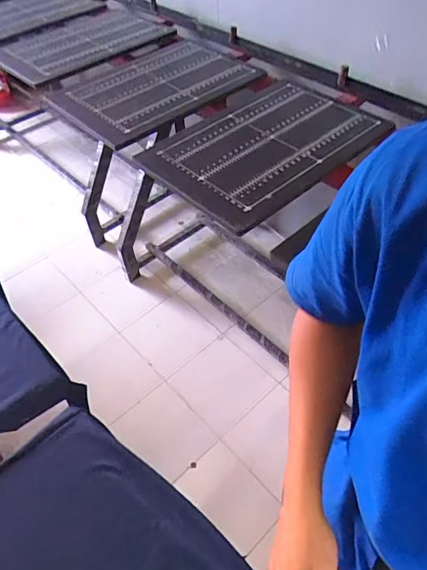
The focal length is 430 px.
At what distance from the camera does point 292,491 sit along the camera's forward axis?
18.89 inches

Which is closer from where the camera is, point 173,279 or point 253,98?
point 253,98

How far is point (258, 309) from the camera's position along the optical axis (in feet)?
6.338

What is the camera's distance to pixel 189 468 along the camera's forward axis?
1.484 m

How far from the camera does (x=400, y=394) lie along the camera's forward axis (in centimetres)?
32.6

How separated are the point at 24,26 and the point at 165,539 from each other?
6.653 feet

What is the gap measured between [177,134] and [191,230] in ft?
3.313

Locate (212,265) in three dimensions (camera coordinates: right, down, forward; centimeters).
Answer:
(-0.5, -9.4, 211.4)

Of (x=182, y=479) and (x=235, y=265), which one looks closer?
(x=182, y=479)

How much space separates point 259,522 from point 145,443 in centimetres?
45.8

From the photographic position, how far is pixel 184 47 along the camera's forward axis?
1.584m

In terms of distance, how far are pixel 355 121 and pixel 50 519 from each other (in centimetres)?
118.0

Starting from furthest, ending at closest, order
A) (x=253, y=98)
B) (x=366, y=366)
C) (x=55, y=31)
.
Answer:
(x=55, y=31) → (x=253, y=98) → (x=366, y=366)

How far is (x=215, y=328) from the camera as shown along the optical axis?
1864 millimetres

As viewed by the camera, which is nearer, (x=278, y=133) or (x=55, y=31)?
(x=278, y=133)

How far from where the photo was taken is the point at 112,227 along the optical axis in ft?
7.290

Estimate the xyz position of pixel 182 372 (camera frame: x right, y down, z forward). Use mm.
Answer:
(-125, 349, 1726)

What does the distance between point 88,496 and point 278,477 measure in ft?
3.326

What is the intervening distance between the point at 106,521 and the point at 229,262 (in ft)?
5.392

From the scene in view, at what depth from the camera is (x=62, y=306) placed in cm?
206.5

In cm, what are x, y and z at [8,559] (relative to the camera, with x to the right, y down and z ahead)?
(-26.3, 35.2, 55.5)

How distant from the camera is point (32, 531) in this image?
57.7 centimetres

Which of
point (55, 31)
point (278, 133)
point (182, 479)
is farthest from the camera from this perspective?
point (55, 31)
